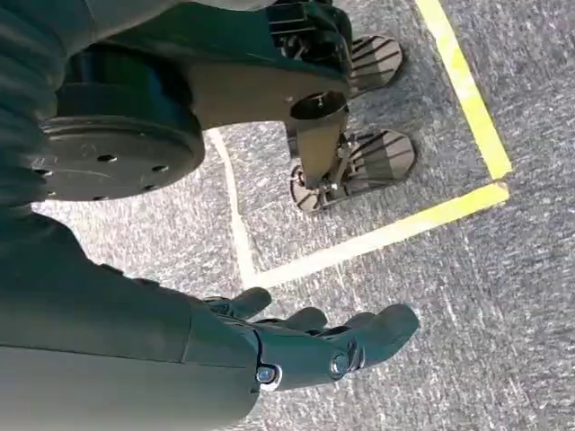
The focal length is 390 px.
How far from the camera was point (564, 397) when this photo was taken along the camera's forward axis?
1.311 ft

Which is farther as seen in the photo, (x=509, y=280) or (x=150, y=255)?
(x=150, y=255)

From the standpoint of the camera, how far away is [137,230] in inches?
31.05

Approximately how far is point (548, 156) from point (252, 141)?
415 mm

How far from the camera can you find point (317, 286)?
0.567 metres

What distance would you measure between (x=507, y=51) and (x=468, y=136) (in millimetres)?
105

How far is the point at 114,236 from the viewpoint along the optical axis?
0.829m

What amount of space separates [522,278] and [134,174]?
0.423m

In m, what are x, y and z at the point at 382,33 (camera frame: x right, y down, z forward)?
(0.129, -0.248, 0.521)

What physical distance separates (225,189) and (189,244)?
0.128 m

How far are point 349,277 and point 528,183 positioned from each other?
0.830 feet

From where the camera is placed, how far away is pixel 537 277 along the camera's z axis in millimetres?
416

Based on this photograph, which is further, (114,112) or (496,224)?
(496,224)

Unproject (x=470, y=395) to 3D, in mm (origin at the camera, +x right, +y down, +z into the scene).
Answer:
(221, 218, 451)

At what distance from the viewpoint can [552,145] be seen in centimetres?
41.1

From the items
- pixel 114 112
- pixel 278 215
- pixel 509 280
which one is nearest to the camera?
pixel 114 112

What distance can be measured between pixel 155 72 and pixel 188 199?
562 mm

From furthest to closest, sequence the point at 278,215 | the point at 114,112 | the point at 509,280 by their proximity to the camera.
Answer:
the point at 278,215 → the point at 509,280 → the point at 114,112

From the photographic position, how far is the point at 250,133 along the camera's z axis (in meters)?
0.640

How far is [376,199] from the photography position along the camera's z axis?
521mm

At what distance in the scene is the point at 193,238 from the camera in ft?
2.314

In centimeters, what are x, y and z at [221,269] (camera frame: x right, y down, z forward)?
(-11.1, 9.2, 66.7)

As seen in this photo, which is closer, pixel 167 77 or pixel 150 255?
pixel 167 77
